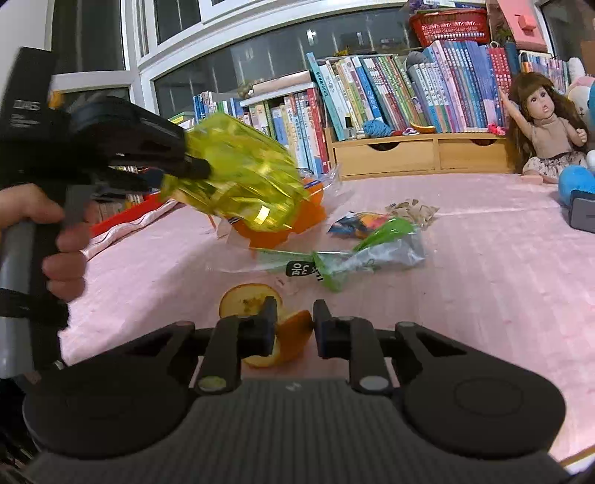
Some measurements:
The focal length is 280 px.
Relative to the camera, the spot at pixel column 408, row 91 sits at a depth of 22.1 inches.
Of the spot at pixel column 146, row 107 and the spot at pixel column 81, row 335, the shallower in depth is the spot at pixel column 81, row 335.
For the spot at pixel column 95, row 51 versus the spot at pixel column 202, row 125, the deeper object is the spot at pixel column 95, row 51.
The z-distance from the camera to the spot at pixel column 286, row 302 is 8.6 inches.
The real-world distance between the spot at pixel column 408, row 91 and the spot at pixel column 146, row 107 is approximately 38.6 inches.
The spot at pixel column 133, row 290 sits 11.1 inches from the camera.
A straight line from the spot at pixel column 95, row 51 to the spot at pixel column 202, row 125 would be 39.9 inches long.
